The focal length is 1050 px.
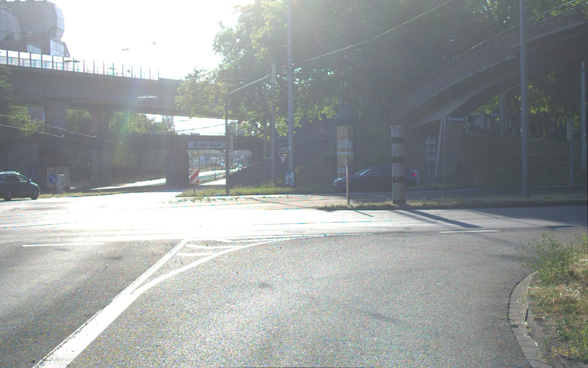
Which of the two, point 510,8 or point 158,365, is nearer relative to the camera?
point 158,365

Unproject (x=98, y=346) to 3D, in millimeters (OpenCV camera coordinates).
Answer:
(-1621, 1378, 8786)

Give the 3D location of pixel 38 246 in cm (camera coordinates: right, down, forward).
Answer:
(-459, 119, 1899)

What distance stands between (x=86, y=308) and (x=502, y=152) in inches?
2626

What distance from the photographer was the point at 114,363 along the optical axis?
792 cm

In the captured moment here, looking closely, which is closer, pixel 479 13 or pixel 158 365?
pixel 158 365

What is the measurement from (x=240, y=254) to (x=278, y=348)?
28.4 feet

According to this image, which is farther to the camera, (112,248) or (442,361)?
(112,248)

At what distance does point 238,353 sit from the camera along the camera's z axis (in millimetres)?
8435

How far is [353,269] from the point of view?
15.0 meters

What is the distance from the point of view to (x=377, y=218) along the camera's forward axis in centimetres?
2715

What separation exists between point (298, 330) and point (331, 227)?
14395 millimetres

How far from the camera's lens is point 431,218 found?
88.8 ft

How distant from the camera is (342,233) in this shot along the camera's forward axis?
22236 mm

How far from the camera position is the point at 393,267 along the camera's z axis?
1539 cm

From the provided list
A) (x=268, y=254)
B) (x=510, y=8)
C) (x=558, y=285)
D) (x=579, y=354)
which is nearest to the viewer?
(x=579, y=354)

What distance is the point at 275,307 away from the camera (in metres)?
11.1

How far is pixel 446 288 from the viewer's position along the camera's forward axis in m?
13.1

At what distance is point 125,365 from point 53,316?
2904 millimetres

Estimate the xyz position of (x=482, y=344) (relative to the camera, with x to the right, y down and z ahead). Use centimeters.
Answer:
(163, 139, 899)

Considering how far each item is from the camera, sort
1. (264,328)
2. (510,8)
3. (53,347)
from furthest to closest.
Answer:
(510,8) → (264,328) → (53,347)

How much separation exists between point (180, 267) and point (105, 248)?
361 cm

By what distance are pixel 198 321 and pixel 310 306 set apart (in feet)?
4.76
